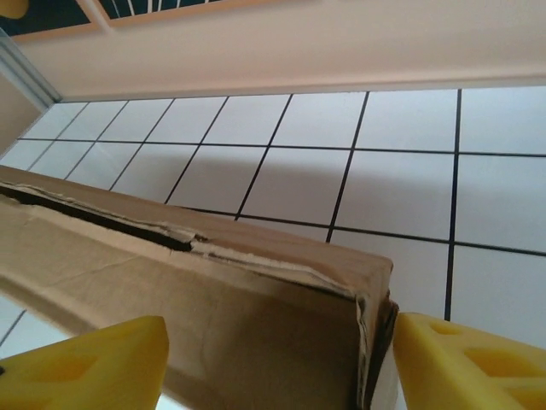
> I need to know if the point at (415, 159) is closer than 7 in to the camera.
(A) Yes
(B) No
B
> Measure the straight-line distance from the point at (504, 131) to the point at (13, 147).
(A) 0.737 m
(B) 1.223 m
A
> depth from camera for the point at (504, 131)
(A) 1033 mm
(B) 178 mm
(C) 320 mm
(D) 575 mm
C
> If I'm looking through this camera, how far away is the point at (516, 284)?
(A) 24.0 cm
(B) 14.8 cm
A
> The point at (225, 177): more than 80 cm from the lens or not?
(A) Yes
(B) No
B
